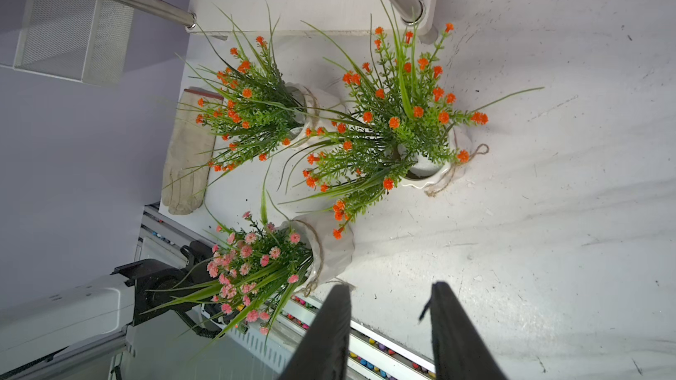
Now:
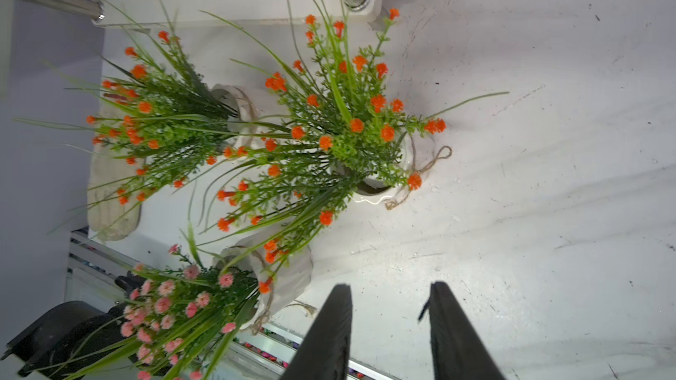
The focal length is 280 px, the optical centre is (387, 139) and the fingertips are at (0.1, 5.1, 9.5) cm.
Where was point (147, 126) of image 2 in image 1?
[244, 109]
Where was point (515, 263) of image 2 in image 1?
[543, 257]
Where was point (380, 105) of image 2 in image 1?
[439, 95]
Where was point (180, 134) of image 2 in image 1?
[266, 118]
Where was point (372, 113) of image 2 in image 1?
[429, 104]
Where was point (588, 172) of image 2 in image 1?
[617, 177]
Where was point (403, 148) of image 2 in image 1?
[449, 139]
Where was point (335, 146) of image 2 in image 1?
[399, 127]
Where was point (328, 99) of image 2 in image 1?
[389, 95]
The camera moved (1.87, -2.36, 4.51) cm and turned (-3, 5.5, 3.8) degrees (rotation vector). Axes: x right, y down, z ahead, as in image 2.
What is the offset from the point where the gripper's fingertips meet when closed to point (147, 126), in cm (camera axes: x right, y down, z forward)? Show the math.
Match in image 1: (244, 109)
Lens distortion: small
With the camera's turn undone = (244, 109) rotated by (3, -5.5, -3.8) degrees = (205, 103)
Shift in x = 205 - 147 = 58 px
Pixels from centre = 205 - 387 = -182 px
Depth = (focal length * move right - pixels from centre * move ahead) / shift = (280 * 1.87 - (-182) * 4.51) / 58 = (523.6 - (-820.82)) / 58 = 1344.42 / 58 = 23.2 cm
Right of the camera = (x - centre x) * depth / focal length = (147 - 387) * 23.2 / 280 = -19.9 cm
Down from the camera = (y - centre y) * depth / focal length = (126 - 139) * 23.2 / 280 = -1.1 cm
Offset = (right, down, depth) - fingertips = (-19.9, -1.1, 23.2) - (0.1, 5.1, 9.5) = (-20.0, -6.2, 13.7) cm
Is that point where the fingertips would close? no
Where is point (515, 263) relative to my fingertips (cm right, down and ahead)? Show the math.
Match in image 1: (543, 257)
Lens distortion: small
With the camera's turn undone = (543, 257) rotated by (3, -5.5, -3.8) degrees = (513, 226)
Shift in y = 226 - 263 = -37 px
Pixels from centre = 226 - 139 = 87 px
Depth = (focal length * move down - pixels from centre * move ahead) / shift = (280 * (-2.36) - 87 * 4.51) / (-37) = (-660.8 - 392.37) / (-37) = -1053.17 / (-37) = 28.5 cm
Right of the camera ~ 13.0 cm
Down from the camera ~ 11.8 cm
Offset = (right, down, depth) - fingertips = (13.0, 11.8, 28.5) - (0.1, 5.1, 9.5) = (12.9, 6.7, 19.0) cm
Is that point where the fingertips would close? no
